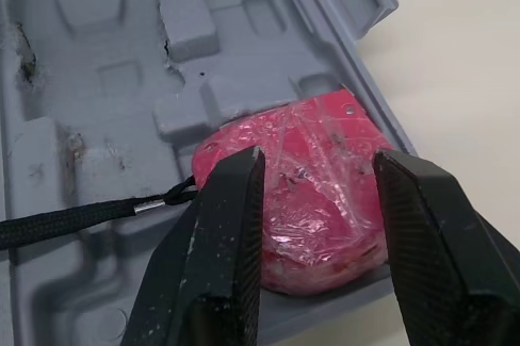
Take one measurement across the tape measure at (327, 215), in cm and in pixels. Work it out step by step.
Physical size: about 5.7 cm
Edges: (260, 113), (365, 272)
Apparent size = sqrt((365 - 260)^2 + (272 - 113)^2) = 191 px
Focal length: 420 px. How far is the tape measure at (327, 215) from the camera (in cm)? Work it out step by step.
Distance from the camera = focal length * physical size / apparent size = 420 * 5.7 / 191 = 12.5 cm
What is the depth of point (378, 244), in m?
0.110
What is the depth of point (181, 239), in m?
0.066
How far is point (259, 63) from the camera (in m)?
0.160
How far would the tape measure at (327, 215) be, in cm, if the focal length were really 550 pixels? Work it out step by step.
Distance from the camera = focal length * physical size / apparent size = 550 * 5.7 / 191 = 16.4 cm
